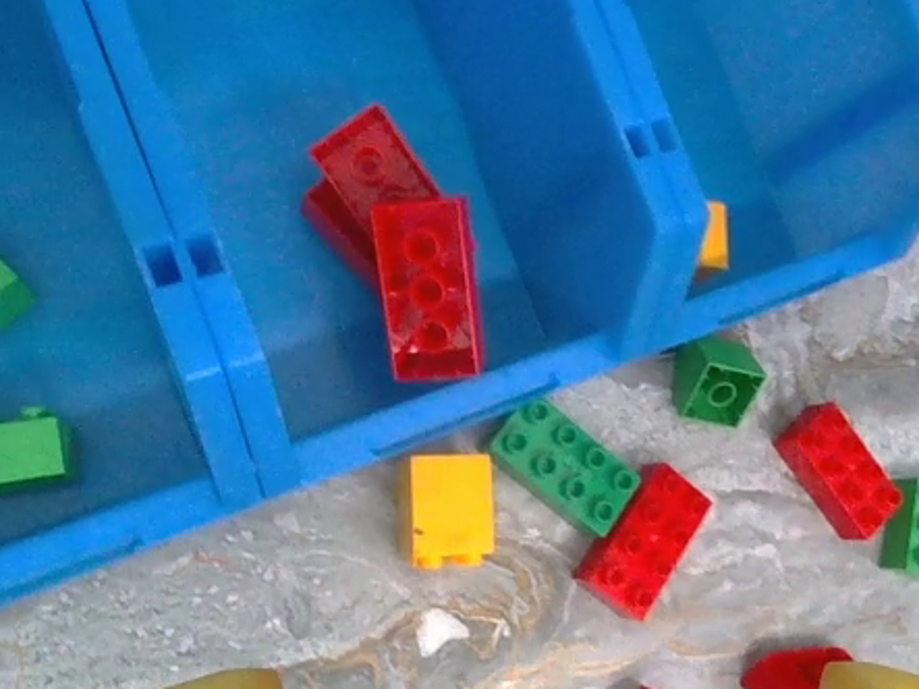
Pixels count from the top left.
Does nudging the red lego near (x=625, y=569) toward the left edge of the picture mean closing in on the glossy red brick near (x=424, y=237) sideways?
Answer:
Yes.
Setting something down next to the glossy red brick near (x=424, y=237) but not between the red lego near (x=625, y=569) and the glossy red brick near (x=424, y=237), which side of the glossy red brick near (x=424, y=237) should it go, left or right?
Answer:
Left.
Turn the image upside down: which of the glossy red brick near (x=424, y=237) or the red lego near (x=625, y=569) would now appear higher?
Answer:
The red lego.
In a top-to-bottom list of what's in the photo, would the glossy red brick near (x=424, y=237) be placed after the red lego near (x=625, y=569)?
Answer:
No.
